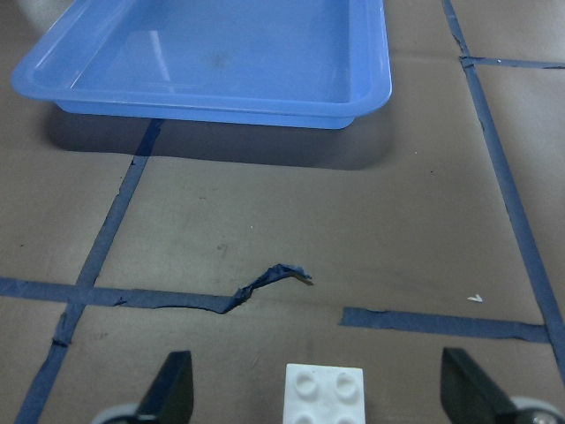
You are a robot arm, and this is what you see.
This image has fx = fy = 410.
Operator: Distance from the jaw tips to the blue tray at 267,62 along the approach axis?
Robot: About 20.2 cm, forward only.
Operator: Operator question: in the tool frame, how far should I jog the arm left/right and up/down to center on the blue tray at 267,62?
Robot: Move 2.6 cm to the left and 16.2 cm up.
